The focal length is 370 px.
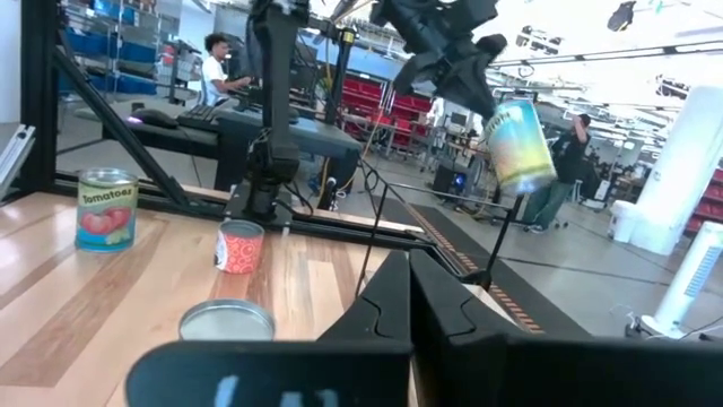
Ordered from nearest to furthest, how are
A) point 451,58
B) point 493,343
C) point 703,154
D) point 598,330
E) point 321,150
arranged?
point 493,343, point 451,58, point 321,150, point 598,330, point 703,154

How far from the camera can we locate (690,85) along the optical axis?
13.981 ft

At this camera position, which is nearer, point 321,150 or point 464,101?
point 464,101

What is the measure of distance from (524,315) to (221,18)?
4.311m

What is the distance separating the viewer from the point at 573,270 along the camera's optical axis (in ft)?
12.015

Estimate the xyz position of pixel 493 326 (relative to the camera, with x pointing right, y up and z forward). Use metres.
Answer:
(0.022, -0.021, 0.063)

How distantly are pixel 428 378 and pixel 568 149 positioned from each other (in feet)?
16.131

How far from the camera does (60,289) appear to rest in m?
0.402

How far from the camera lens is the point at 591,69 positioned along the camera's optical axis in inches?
177.99

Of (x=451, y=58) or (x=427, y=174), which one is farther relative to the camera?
(x=427, y=174)

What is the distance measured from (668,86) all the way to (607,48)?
33.40 inches

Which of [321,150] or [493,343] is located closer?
[493,343]

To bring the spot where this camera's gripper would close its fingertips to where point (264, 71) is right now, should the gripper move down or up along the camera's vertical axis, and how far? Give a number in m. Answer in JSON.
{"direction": "up", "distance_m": 0.259}

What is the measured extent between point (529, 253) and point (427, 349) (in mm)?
4108

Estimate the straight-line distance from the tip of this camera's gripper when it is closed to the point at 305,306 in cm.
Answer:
41.5

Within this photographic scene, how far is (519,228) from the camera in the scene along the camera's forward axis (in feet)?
15.018

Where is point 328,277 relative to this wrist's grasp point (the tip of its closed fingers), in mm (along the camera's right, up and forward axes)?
(-72, -97, 478)

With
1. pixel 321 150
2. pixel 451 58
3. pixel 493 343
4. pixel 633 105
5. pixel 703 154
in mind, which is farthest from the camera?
pixel 633 105

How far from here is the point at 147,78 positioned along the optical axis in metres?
4.149

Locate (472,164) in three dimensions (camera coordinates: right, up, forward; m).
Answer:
(1.367, 0.524, 4.717)

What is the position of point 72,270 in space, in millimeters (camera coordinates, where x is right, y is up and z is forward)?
(-355, -79, 439)

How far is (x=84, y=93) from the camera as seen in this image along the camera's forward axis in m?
0.586

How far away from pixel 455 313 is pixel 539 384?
0.030 metres

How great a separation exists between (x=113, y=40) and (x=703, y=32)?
20.959 feet

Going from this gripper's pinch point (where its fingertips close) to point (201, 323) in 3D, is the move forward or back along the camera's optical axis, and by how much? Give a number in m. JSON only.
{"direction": "forward", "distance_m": 0.159}

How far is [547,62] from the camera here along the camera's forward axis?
15.234 feet

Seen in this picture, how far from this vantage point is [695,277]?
2723 mm
